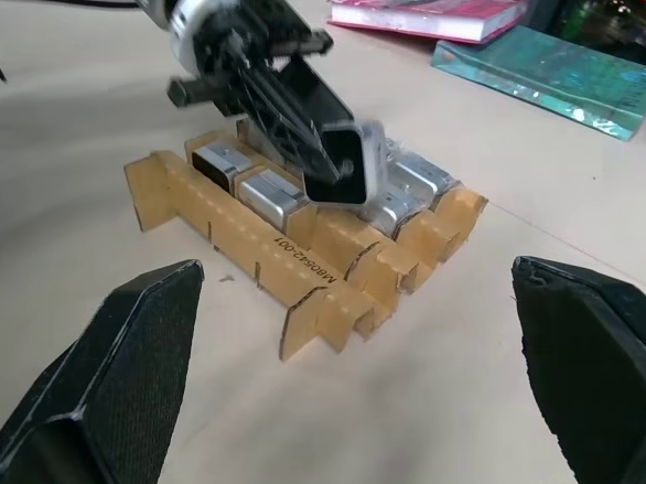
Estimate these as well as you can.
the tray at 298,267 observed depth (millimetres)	226
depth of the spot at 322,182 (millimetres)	225
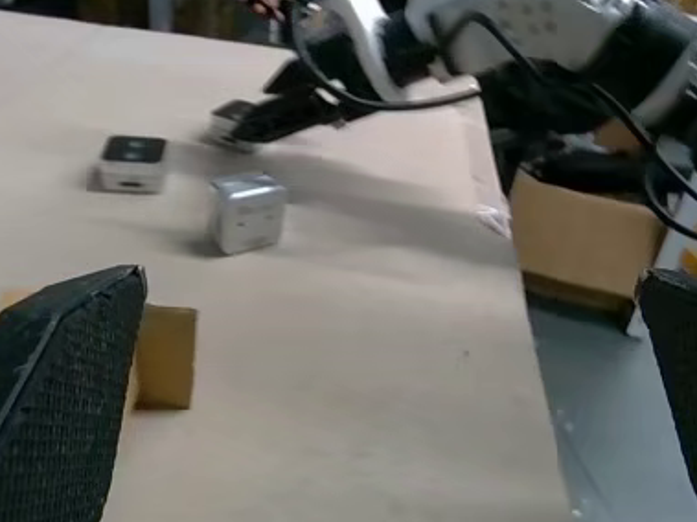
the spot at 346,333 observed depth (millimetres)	366
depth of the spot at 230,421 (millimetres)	306
